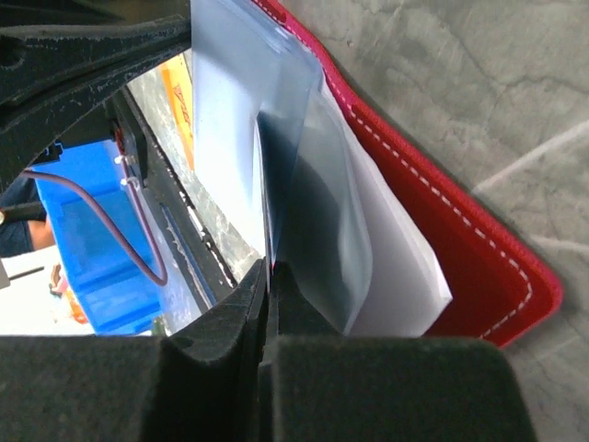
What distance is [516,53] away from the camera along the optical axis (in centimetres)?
6.7

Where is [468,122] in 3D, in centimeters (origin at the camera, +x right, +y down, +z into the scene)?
(3.4, -1.9, 7.9)

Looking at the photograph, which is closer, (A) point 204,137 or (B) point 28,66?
(B) point 28,66

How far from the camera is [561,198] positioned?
6.8cm

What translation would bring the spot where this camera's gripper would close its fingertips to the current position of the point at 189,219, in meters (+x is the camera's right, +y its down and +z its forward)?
(-0.075, -0.019, 0.166)

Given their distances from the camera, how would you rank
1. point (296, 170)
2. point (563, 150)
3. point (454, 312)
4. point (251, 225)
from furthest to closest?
1. point (251, 225)
2. point (296, 170)
3. point (454, 312)
4. point (563, 150)

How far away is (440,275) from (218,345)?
0.167 ft

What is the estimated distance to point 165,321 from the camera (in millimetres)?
719

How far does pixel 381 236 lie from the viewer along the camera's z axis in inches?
3.98

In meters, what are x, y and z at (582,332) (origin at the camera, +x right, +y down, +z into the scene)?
(0.052, 0.020, 0.072)

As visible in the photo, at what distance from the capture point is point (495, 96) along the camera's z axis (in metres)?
0.072

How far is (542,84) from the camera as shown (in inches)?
2.56

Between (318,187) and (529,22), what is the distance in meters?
0.067

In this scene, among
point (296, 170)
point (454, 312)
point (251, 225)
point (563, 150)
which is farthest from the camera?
point (251, 225)

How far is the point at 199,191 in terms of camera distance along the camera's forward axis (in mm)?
265

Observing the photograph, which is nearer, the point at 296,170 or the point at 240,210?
the point at 296,170

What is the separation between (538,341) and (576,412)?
0.015 m

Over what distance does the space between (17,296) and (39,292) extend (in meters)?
0.152

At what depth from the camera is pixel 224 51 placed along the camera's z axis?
135 millimetres

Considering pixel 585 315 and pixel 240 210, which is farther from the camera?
pixel 240 210

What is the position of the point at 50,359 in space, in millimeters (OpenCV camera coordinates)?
(-20, 11, 32)

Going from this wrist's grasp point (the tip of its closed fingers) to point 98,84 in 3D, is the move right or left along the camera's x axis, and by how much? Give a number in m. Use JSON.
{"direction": "left", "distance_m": 0.058}

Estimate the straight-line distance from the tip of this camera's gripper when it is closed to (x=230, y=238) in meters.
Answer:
0.095

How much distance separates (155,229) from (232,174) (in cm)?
33.0

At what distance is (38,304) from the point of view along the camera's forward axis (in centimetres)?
308.7

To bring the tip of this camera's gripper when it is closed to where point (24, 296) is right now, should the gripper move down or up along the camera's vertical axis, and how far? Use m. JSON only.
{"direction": "down", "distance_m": 0.571}
